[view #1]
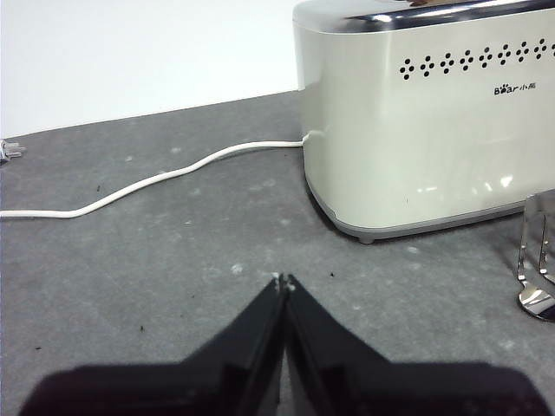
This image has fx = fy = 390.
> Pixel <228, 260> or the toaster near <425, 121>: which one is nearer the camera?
the toaster near <425, 121>
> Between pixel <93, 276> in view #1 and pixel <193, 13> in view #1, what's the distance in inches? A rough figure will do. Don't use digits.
twenty-one inches
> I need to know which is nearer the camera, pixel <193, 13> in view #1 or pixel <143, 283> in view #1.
pixel <143, 283> in view #1
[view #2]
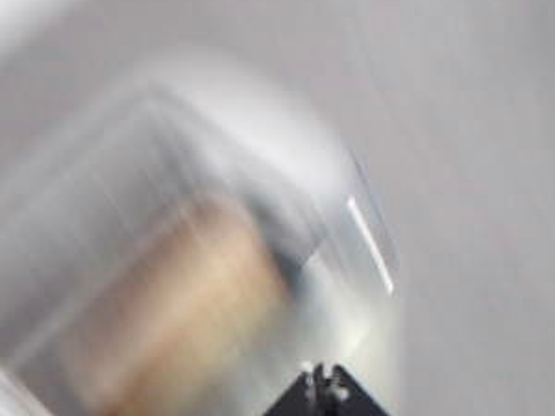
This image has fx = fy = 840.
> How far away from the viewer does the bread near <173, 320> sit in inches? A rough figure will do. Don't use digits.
fifteen inches
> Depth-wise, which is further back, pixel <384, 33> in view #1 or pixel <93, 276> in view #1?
pixel <93, 276> in view #1
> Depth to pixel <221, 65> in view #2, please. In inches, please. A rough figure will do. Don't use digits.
twenty-nine inches
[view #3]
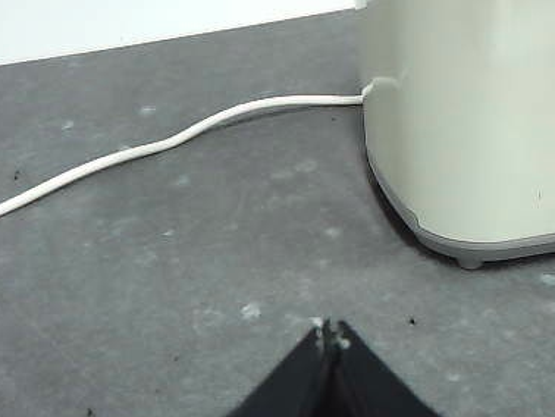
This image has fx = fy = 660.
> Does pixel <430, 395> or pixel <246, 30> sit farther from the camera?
pixel <246, 30>
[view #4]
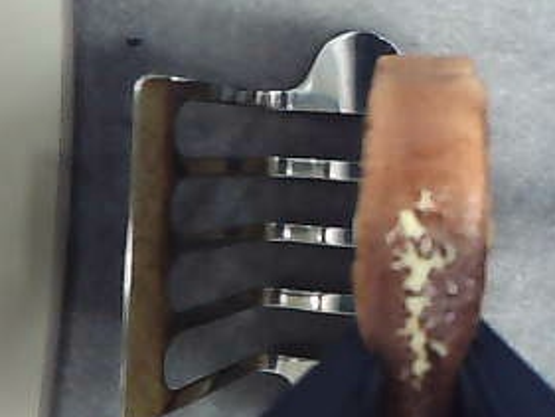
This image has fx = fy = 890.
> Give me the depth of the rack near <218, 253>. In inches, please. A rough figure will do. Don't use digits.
eleven inches
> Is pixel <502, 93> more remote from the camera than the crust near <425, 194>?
yes
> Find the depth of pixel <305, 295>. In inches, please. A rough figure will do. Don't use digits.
eleven inches
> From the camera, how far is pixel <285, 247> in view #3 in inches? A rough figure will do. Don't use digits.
fifteen inches
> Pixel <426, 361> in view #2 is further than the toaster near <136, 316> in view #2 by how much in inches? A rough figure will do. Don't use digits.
seven inches
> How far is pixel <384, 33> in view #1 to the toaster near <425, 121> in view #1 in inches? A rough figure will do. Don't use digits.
three inches
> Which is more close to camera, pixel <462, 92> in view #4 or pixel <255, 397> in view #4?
pixel <462, 92> in view #4
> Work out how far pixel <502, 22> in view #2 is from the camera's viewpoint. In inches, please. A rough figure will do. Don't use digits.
twenty-nine inches
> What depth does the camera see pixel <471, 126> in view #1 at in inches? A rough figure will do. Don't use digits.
eleven inches
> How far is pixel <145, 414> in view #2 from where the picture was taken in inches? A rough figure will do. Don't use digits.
fourteen inches
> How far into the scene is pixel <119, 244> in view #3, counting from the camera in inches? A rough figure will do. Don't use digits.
sixteen inches
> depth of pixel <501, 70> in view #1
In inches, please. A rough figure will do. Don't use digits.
ten inches
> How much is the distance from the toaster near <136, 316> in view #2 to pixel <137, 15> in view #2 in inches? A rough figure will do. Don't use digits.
seventeen inches
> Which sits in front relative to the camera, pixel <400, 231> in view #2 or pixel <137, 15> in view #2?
pixel <400, 231> in view #2
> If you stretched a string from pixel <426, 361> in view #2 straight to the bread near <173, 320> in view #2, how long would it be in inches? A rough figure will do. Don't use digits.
nine inches
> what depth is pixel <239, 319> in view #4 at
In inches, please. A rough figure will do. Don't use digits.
eleven inches
